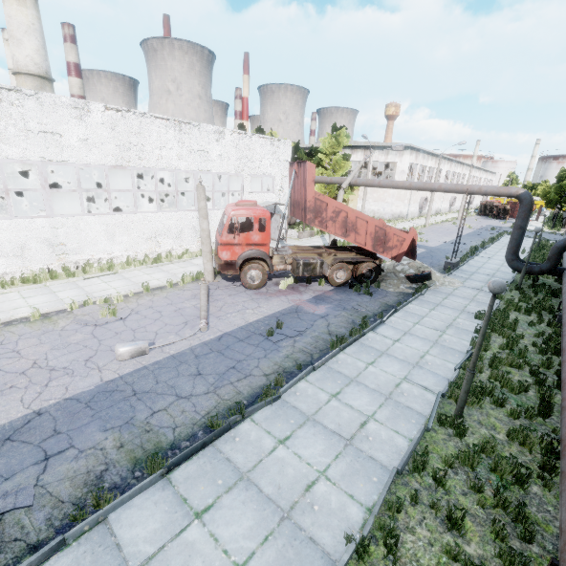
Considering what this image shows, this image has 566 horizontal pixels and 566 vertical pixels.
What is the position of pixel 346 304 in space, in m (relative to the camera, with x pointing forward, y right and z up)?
(13.54, 2.81, -0.95)

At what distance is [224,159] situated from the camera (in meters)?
20.7

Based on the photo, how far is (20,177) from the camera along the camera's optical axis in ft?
88.2

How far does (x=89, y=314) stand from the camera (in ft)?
36.9

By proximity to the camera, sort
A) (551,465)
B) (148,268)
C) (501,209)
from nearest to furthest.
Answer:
(551,465), (148,268), (501,209)

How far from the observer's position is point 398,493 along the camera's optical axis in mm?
5426

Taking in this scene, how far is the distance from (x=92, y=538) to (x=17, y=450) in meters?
2.62

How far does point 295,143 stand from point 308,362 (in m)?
30.7

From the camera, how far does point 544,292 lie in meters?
16.7

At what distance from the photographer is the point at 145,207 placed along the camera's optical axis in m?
24.2

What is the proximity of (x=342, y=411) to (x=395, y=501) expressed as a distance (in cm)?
237

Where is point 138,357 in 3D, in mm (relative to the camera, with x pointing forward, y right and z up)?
(8879, -4197, -2141)

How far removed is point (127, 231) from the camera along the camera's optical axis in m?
17.2

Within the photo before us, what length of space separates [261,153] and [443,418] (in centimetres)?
2114

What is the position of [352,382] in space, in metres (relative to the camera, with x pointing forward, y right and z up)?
(8.32, 1.88, -2.71)

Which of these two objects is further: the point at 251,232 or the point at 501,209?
the point at 501,209

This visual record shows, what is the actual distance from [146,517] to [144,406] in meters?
2.63

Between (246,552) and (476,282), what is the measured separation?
60.1ft

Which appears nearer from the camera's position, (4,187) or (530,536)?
(530,536)

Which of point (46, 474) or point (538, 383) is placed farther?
point (538, 383)

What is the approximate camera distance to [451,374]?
29.4 feet

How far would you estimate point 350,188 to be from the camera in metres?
29.9

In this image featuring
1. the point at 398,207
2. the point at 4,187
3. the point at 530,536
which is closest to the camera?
the point at 530,536
